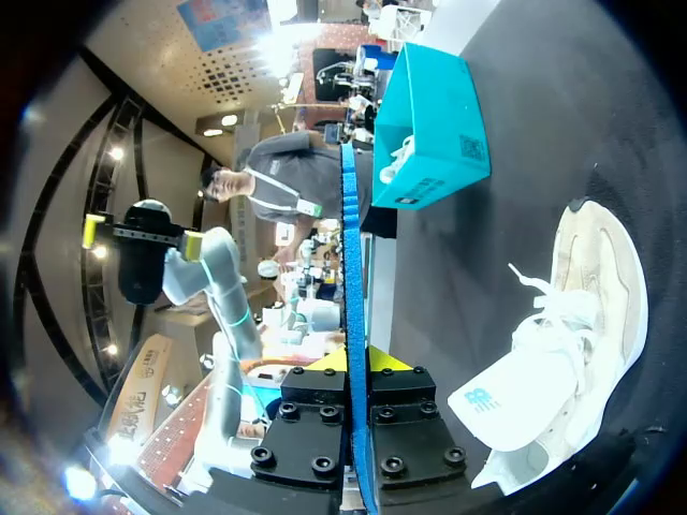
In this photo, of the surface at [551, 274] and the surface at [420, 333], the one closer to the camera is the surface at [551, 274].
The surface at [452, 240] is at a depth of 453 mm.
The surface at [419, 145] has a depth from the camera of 288 mm.
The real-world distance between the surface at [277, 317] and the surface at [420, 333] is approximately 1670 mm.
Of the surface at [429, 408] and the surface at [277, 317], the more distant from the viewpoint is the surface at [277, 317].
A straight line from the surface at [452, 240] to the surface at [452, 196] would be 97 mm long.
